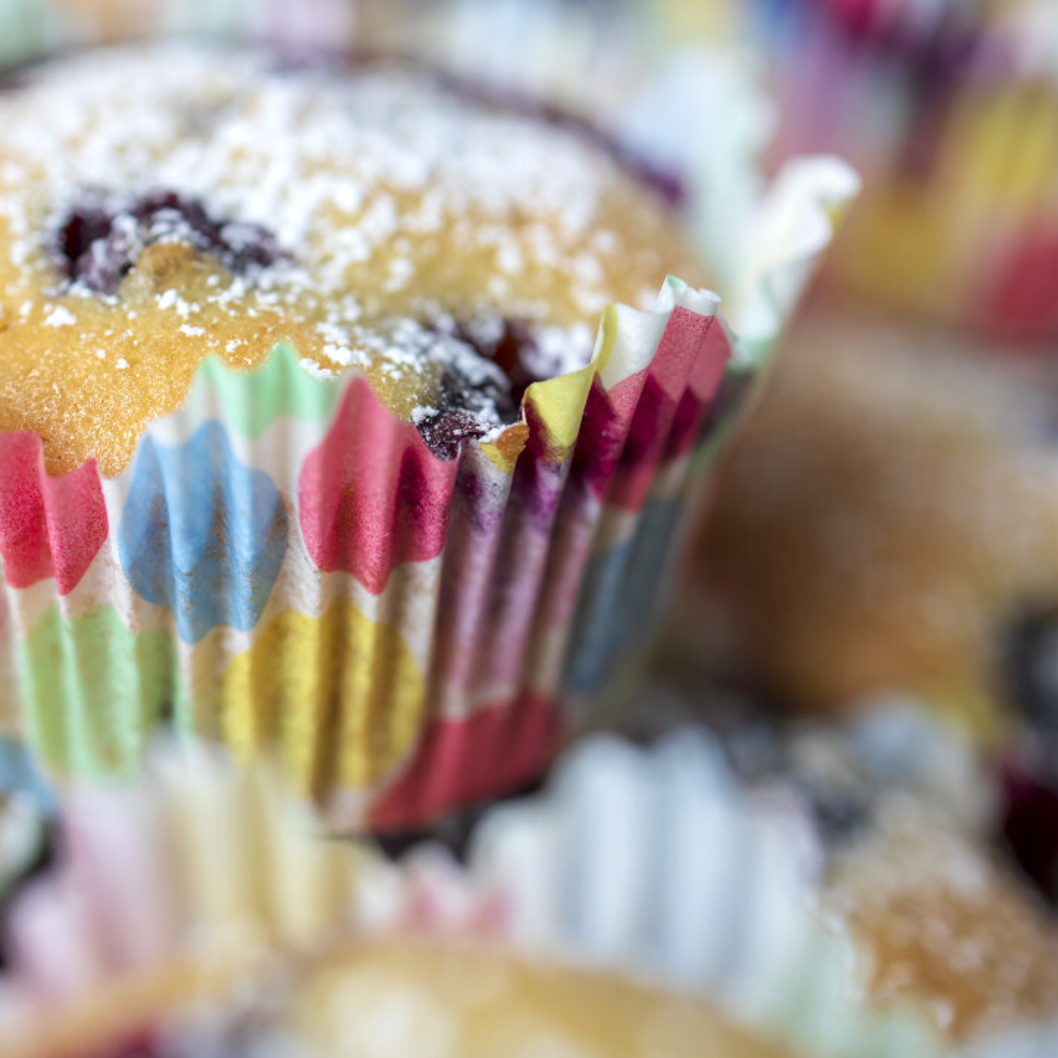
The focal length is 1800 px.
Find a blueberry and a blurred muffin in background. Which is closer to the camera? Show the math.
Blueberry: at (149, 222), depth ≈ 10.9 cm
Blurred muffin in background: at (1013, 575), depth ≈ 14.7 cm
Compare the depths: 10.9 < 14.7
Closer: blueberry
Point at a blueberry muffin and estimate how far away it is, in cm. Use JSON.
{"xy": [234, 244], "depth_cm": 10.9}
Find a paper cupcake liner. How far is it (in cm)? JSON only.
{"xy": [254, 537], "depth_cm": 9.9}
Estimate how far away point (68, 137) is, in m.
0.116
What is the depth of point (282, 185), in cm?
11.2
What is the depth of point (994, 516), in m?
0.150
